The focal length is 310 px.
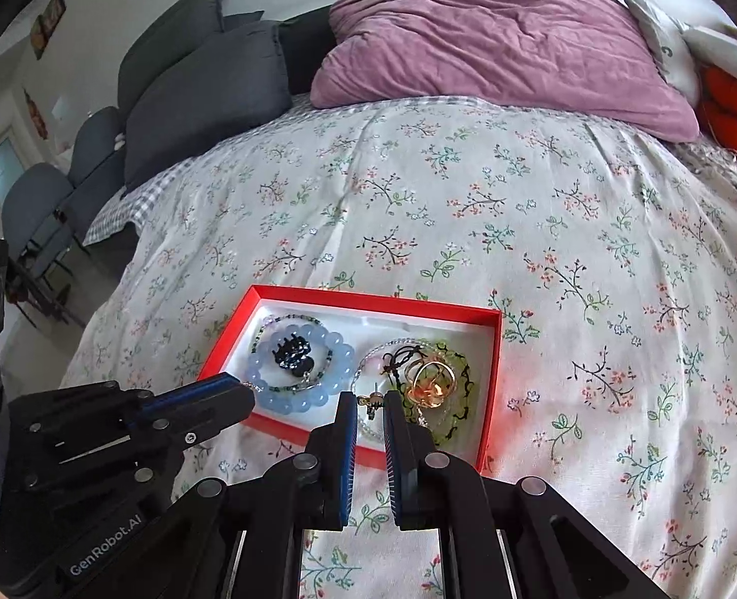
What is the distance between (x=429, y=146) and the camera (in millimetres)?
342

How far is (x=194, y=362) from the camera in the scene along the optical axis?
258 mm

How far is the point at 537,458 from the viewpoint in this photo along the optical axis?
15.0 cm

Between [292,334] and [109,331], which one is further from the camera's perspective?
[109,331]

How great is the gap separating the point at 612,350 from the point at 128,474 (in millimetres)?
283

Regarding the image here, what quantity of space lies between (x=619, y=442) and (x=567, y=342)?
0.274ft

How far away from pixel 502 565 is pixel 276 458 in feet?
0.608

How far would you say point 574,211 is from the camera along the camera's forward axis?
261 millimetres

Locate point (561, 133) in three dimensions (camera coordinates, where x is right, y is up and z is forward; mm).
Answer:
(250, 224, 312)

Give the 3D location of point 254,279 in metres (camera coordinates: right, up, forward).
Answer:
(-0.117, 0.021, 0.308)

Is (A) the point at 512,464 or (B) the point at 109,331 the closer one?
(A) the point at 512,464

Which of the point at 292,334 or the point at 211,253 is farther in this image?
the point at 211,253

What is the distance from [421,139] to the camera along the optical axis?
352mm

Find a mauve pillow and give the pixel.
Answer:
[497, 40]

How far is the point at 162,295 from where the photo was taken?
0.376 metres

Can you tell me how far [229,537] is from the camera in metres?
0.056

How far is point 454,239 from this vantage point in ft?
0.904

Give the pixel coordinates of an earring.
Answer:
(370, 402)

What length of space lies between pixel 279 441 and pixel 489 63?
63.3 centimetres
